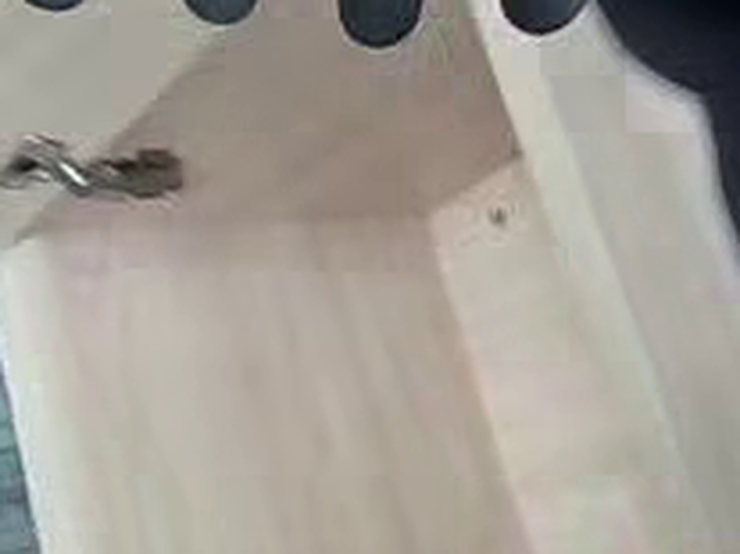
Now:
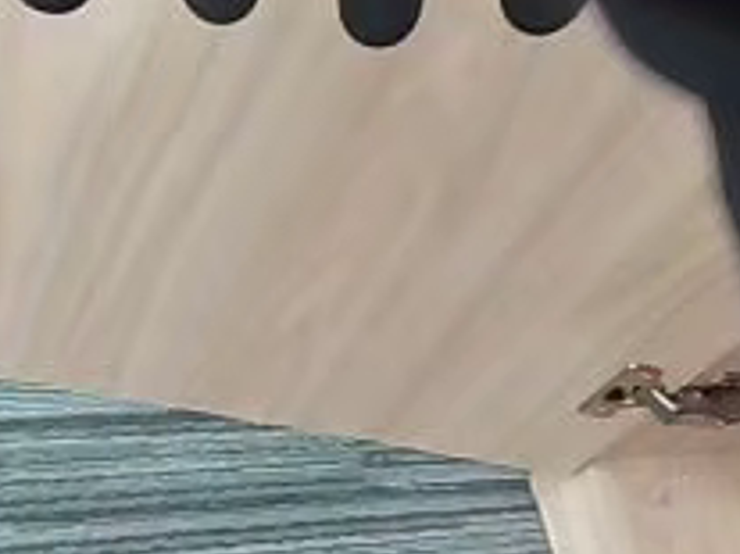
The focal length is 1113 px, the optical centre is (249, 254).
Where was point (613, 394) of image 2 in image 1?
[23, 166]
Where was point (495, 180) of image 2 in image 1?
out of view
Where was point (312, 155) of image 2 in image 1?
out of view
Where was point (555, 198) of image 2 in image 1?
out of view
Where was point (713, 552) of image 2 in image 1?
[135, 316]
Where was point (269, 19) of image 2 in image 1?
out of view
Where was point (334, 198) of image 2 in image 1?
out of view
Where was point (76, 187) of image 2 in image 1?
out of view
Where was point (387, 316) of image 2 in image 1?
out of view
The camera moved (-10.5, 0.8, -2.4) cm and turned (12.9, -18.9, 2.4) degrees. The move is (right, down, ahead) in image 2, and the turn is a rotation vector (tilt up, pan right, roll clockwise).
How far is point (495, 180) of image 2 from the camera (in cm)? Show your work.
Match in image 1: out of view, so can't triangulate
Depth by eye ≈ 40.4 cm
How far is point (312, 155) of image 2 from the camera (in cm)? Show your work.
Match in image 1: out of view, so can't triangulate
Depth by eye ≈ 39.6 cm
